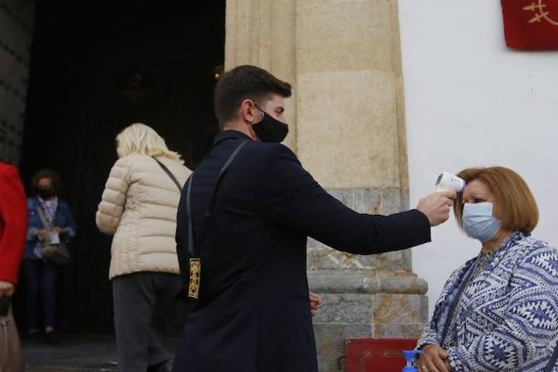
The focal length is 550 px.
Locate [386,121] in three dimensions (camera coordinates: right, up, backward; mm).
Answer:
(705, 420, -3642)

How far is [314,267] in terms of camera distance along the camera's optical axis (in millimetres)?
3439

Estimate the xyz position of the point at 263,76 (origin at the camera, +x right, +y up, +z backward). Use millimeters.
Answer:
(-56, 379, -1920)

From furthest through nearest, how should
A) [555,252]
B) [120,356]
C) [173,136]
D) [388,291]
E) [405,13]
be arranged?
[173,136] → [405,13] → [388,291] → [120,356] → [555,252]

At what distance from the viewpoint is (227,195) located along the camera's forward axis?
1674 mm

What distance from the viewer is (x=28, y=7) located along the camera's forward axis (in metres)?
6.62

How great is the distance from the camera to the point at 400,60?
12.5 ft

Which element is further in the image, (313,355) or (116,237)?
(116,237)

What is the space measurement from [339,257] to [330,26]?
1.63 meters

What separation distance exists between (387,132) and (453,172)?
493 mm

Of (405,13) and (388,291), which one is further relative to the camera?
(405,13)

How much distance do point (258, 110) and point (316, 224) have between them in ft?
1.69

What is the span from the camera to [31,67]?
24.5 ft

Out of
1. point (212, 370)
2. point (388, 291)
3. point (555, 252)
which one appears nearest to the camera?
point (212, 370)

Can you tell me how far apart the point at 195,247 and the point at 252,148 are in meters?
0.35

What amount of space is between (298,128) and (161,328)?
3.47 meters

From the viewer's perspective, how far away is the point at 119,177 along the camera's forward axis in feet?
9.33

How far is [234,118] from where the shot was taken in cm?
192

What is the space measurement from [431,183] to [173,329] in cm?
378

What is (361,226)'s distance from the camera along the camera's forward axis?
161 centimetres

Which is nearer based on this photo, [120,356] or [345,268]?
[120,356]

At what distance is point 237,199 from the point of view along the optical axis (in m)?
1.66

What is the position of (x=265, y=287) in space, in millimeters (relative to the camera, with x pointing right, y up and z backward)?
(-41, -306, -1634)
